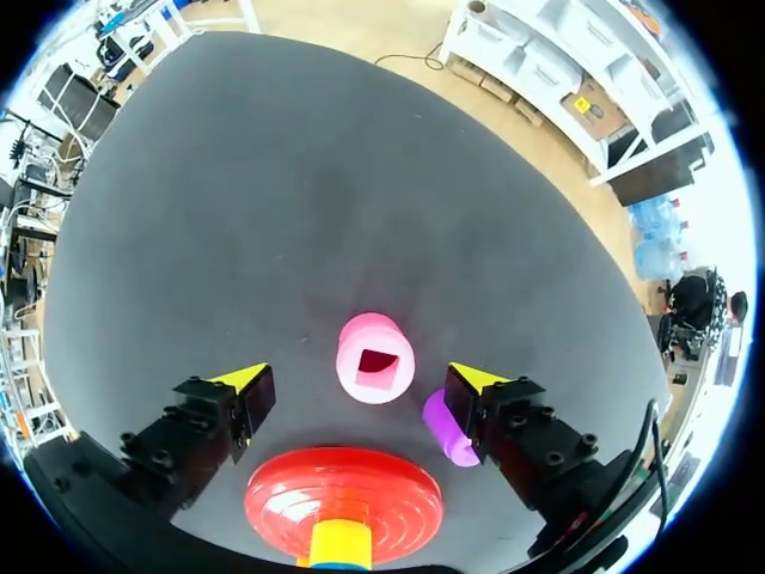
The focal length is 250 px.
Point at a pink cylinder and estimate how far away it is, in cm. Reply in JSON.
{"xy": [377, 356], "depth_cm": 10.7}
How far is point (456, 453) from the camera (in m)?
0.101
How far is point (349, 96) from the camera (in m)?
0.161
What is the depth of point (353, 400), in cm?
15.2
